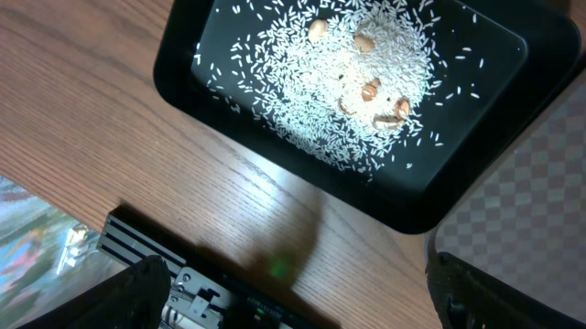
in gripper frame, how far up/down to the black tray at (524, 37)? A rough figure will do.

It's 6 centimetres up.

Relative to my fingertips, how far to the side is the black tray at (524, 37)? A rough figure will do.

Close to 17 centimetres right.

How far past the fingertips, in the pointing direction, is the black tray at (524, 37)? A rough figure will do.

About 17 centimetres.

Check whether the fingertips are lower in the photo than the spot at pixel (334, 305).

No.

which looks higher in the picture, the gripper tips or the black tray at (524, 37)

In the picture, the black tray at (524, 37) appears higher than the gripper tips.

